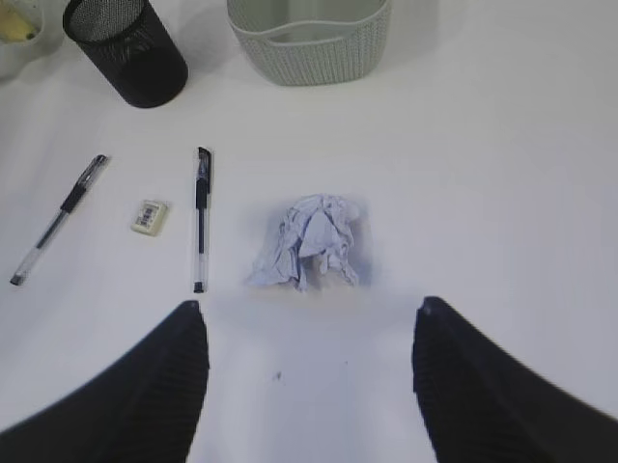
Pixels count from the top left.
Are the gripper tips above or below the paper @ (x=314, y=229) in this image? below
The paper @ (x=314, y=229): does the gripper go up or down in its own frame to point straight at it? down
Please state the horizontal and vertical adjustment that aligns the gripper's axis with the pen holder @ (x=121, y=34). 15.8 centimeters left, then 4.3 centimeters up
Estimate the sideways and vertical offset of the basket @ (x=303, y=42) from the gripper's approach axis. 0.4 centimeters right, then 3.7 centimeters up
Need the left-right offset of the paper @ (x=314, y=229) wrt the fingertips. 1.1 centimeters right
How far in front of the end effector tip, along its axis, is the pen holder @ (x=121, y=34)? 35.9 centimeters
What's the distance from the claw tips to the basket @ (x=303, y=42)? 34.5 centimeters
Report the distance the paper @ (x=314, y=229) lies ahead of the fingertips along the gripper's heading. 24.7 centimeters
